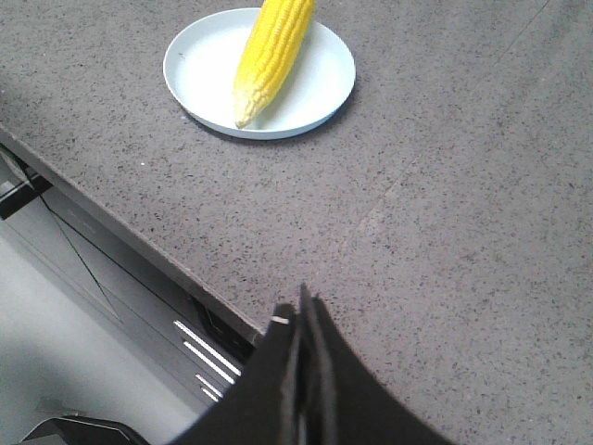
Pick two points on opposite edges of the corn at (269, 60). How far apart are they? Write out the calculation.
Physical size ≈ 4.4 cm
Edges: (244, 51), (290, 69)
Size in the image = √((290 − 244)² + (69 − 51)²) = 49 px
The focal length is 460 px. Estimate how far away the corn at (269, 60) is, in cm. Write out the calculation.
Distance from the camera = focal length × physical size ÷ size in the image = 460 × 4.4 ÷ 49 = 41.3 cm
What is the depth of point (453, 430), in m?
0.28
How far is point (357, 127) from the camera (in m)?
0.43
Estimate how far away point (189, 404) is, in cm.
104.7
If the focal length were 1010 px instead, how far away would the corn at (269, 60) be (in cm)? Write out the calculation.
Distance from the camera = focal length × physical size ÷ size in the image = 1010 × 4.4 ÷ 49 = 90.7 cm
